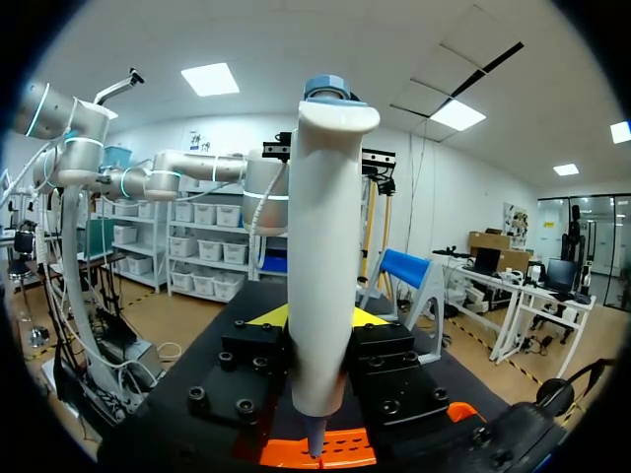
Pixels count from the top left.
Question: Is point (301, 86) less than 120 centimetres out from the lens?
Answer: No

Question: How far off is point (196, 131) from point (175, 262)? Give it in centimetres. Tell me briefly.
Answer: Going straight from point (175, 262) to point (196, 131) covers 197.9 centimetres.

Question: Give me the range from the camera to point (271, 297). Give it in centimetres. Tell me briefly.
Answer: Along the camera's viewing axis, point (271, 297) is 85.6 centimetres out.

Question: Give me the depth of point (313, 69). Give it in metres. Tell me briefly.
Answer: From where the picture was taken, point (313, 69) is about 1.642 metres away.

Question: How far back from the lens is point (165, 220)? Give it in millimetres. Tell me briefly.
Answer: The depth of point (165, 220) is 2280 millimetres.

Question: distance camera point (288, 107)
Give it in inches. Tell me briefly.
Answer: The camera is separated from point (288, 107) by 97.8 inches.

